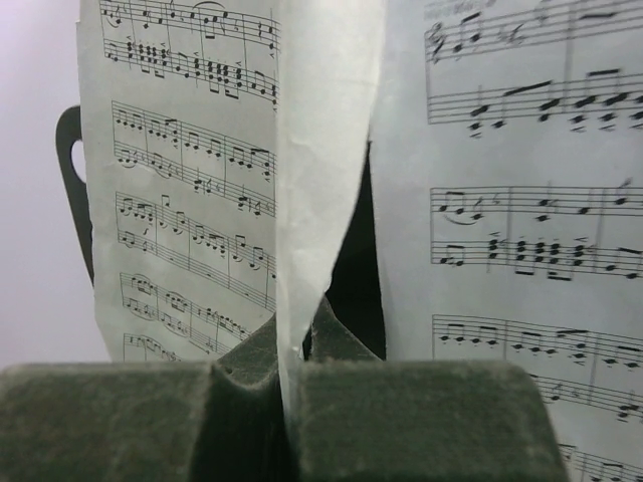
Prompt: From this vantage point, how far off is point [86, 412]?
Response: 1.3 inches

Prompt: Would you say point [479, 415] or point [271, 452] is farther from the camera?
Response: Point [271, 452]

Prompt: How far away does point [82, 411] sit from the point where this was shot?
Response: 1.3 inches

Prompt: Distance of point [48, 406] from camera < 0.8 inches?
Response: No

Prompt: What's the camera's distance to point [431, 442]?
Response: 1.2 inches

